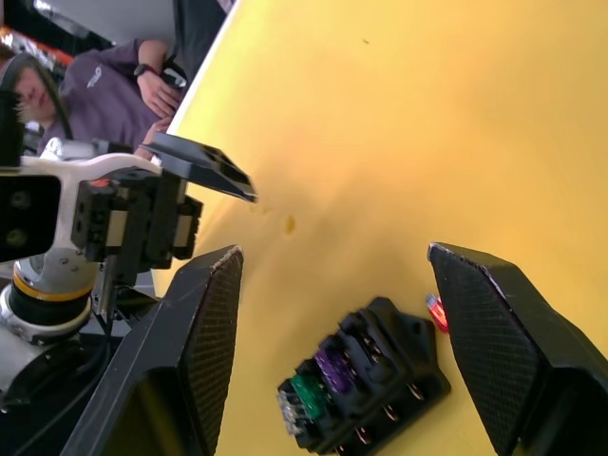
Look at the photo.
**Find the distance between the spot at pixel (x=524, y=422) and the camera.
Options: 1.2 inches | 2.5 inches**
2.5 inches

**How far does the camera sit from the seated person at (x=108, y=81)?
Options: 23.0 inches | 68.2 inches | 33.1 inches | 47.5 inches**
47.5 inches

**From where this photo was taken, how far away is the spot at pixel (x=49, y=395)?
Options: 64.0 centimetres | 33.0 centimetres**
33.0 centimetres

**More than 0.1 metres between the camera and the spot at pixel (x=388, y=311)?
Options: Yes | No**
Yes

